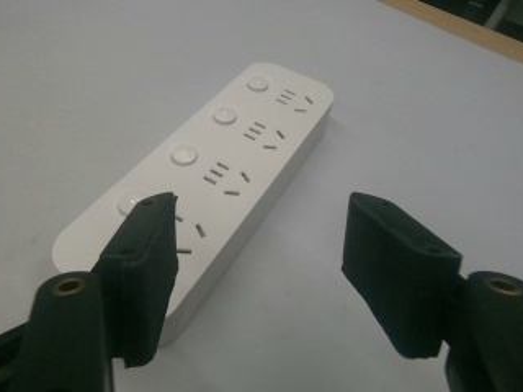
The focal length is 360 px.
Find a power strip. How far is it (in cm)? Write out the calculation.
Location: (227, 160)
Endpoints: (155, 151), (257, 225)
Apparent size = √((257 - 155)² + (225 - 151)²) = 126 px
Actual size ≈ 7.1 cm
Depth = focal length · actual size / apparent size = 360 · 7.1 / 126 = 20.3 cm
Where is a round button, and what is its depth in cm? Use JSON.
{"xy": [223, 115], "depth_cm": 22.1}
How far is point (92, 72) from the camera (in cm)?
29.5
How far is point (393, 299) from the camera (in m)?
0.078
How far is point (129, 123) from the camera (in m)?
0.261
